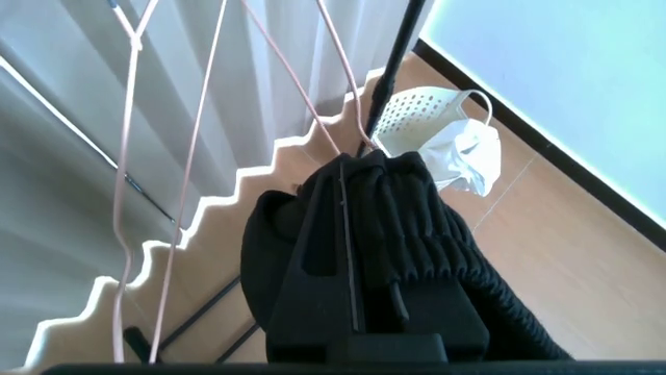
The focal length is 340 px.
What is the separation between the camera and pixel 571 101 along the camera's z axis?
52.63 inches

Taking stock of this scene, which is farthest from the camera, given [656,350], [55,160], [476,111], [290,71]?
[476,111]

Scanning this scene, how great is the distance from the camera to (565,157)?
4.907 ft

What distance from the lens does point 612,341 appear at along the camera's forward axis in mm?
1217

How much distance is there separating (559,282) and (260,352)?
1147mm

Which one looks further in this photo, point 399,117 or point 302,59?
point 399,117

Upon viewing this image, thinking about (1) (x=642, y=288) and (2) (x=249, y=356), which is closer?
(2) (x=249, y=356)

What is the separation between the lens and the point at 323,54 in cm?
113.0

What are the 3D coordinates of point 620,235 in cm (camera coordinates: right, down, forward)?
(122.5, 22.5, 141.4)

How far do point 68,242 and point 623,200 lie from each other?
197.1cm

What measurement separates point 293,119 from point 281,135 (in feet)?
0.387

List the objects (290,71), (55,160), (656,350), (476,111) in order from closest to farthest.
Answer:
(55,160)
(290,71)
(656,350)
(476,111)

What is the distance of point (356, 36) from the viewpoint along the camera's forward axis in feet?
3.858

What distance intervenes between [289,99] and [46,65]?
74.9 cm

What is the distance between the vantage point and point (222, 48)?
78.3cm

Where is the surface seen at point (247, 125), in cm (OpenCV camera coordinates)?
(-26.2, -18.4, 108.8)

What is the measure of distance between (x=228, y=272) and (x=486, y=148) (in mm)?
986

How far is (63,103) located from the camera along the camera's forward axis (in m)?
0.577

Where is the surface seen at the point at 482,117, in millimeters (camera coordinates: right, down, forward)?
(726, -313, 1614)

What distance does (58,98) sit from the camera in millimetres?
563

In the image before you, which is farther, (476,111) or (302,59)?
(476,111)

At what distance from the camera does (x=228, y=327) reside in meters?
1.128

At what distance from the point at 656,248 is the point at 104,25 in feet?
6.527
